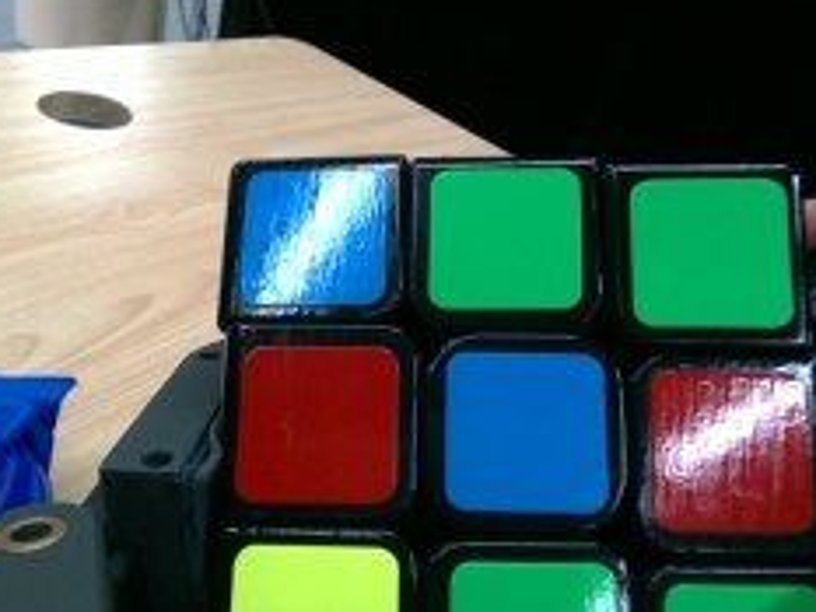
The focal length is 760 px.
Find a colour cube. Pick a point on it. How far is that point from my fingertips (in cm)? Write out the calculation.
Where the fingertips would meet: pixel (481, 420), depth ≈ 11.2 cm
Colour cube: pixel (520, 540), depth ≈ 7.4 cm
Forward = object depth - fingertip depth = 7.4 - 11.2 = -3.8 cm
Right of the fingertips ≈ 0.0 cm
Down from the fingertips ≈ 1.0 cm
Straight-line distance = √(forward² + right² + down²) = √((-3.8)² + 0.0² + 1.0²) = 3.9 cm
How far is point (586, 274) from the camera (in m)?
0.079
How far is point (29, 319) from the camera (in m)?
0.277
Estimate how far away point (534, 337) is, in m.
0.079
